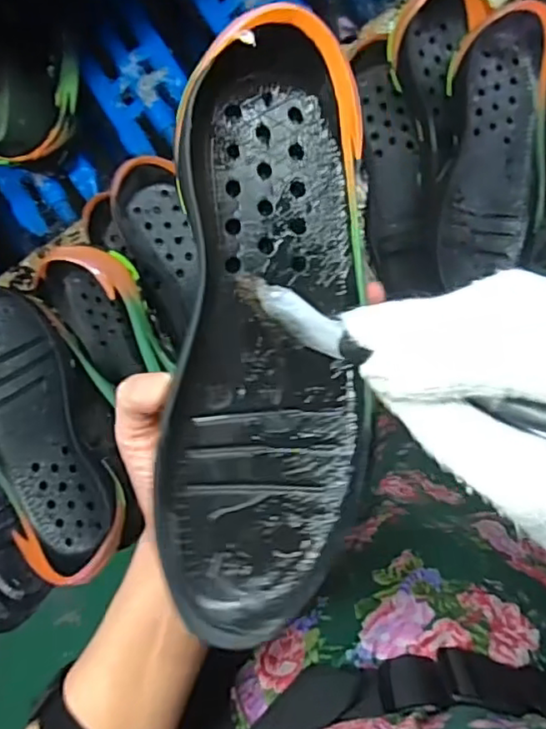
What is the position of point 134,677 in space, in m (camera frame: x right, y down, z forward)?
(-0.069, 0.156, 0.317)

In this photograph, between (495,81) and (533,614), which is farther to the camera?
(495,81)

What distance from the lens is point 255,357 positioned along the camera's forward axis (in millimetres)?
281

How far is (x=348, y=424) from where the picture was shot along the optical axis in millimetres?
283

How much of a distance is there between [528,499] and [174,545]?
0.15 metres

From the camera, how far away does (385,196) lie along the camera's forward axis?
55.2 centimetres

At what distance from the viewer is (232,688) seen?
0.38m

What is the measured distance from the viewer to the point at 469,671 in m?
0.33

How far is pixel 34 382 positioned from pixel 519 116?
0.46 meters

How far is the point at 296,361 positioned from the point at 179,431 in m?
0.06

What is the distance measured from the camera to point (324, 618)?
378 millimetres

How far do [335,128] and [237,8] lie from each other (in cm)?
42.7

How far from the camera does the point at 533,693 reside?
31.8 cm

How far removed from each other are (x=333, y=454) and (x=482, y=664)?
0.15 m

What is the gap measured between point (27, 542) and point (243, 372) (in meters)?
0.31

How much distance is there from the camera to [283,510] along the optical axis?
0.28m

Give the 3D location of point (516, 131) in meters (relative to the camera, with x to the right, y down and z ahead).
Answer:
(0.198, -0.190, 0.487)

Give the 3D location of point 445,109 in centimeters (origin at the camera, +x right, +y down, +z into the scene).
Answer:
(14.2, -21.1, 49.2)

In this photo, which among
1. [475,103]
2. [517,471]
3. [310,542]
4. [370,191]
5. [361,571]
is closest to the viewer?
[517,471]

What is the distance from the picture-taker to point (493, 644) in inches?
13.67

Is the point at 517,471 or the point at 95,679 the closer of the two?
the point at 517,471

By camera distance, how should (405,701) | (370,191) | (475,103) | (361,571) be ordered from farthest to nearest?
(370,191)
(475,103)
(361,571)
(405,701)

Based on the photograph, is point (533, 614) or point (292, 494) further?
point (533, 614)
